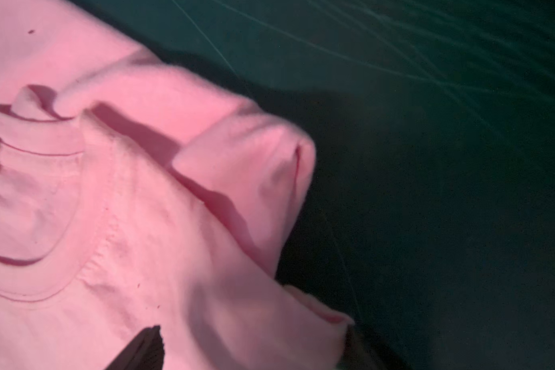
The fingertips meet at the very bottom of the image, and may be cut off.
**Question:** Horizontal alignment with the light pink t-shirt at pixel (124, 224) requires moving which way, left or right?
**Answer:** Left.

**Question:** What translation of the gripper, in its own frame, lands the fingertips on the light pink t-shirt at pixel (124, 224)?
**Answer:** 56 mm left, then 24 mm up, then 40 mm forward.

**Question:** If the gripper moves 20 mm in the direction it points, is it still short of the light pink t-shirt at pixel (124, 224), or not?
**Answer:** Yes.

